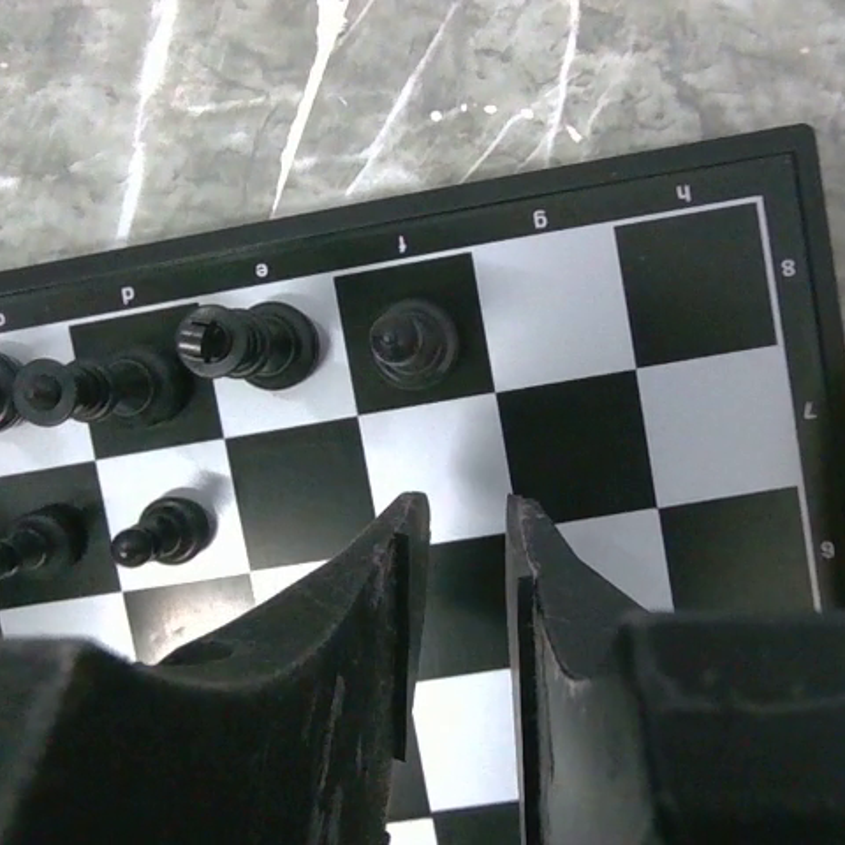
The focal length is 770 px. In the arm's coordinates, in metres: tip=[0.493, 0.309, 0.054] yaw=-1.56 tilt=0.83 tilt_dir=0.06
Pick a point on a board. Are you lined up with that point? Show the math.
Board: at (639, 404)
Where the gripper would land if it went straight down: (476, 497)
Offset right in the picture ≈ 0.037 m
Offset up in the picture ≈ 0.022 m
Picture right, in the arm's axes = (cos(yaw), sin(yaw)) = (cos(-1.56), sin(-1.56)) = (0.011, -1.000)
Picture up, in the arm's axes = (-sin(yaw), cos(yaw)) = (1.000, 0.011)
Move = offset right · picture right + offset up · picture up = 0.037 · (0.011, -1.000) + 0.022 · (1.000, 0.011) = (0.022, -0.037) m
New position = tip + move = (0.493, 0.309) + (0.022, -0.037) = (0.515, 0.272) m
Distance to move = √(0.022² + (-0.037)²) = 0.043 m
Lined up (within 0.02 m)? 0.043 ≥ 0.02, so no
